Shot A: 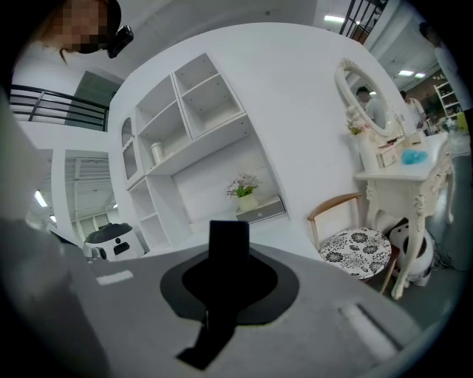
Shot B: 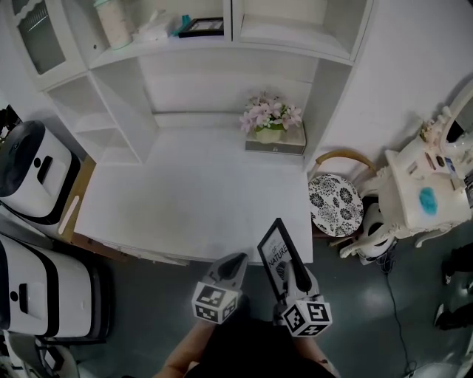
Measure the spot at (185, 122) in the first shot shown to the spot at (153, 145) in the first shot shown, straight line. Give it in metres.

roughly 0.315 metres

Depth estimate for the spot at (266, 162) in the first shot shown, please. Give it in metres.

roughly 0.565 metres

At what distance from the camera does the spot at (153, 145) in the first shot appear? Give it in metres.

roughly 0.623 metres

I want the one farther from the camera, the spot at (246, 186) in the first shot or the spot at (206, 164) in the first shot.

the spot at (206, 164) in the first shot

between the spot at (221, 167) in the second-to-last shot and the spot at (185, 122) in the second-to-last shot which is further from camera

the spot at (221, 167) in the second-to-last shot

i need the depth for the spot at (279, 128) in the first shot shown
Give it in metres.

roughly 0.611 metres

